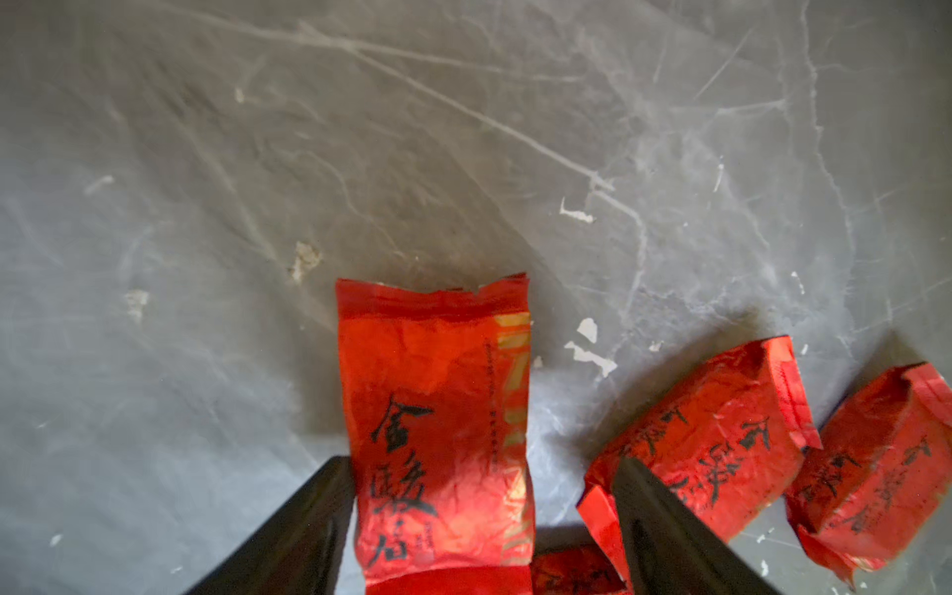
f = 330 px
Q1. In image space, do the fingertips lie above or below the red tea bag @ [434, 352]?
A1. In the shot, the fingertips are below the red tea bag @ [434, 352].

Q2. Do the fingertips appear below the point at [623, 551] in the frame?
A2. No.

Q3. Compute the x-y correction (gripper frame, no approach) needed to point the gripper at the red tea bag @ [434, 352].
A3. It's 12mm left and 34mm up in the gripper's frame.

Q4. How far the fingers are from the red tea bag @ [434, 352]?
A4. About 37mm straight-line.

